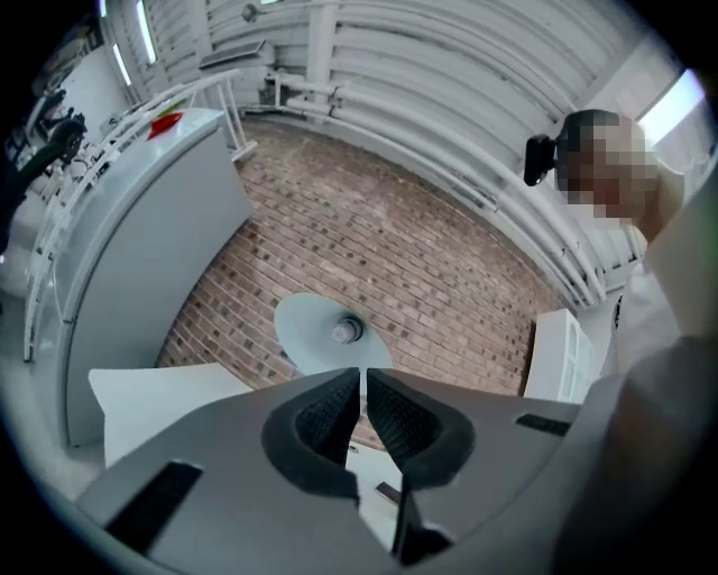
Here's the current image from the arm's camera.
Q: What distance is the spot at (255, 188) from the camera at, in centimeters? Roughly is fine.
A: The spot at (255, 188) sits about 94 centimeters away.
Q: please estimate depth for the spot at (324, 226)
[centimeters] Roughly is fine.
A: The camera is 94 centimeters from the spot at (324, 226).
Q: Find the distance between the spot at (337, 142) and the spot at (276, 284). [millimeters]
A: Best guess: 1353 millimeters.
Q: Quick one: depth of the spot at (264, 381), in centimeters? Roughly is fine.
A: The camera is 66 centimeters from the spot at (264, 381).
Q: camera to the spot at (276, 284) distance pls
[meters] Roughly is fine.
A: Somewhere near 0.80 meters.
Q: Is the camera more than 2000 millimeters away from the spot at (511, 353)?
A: No
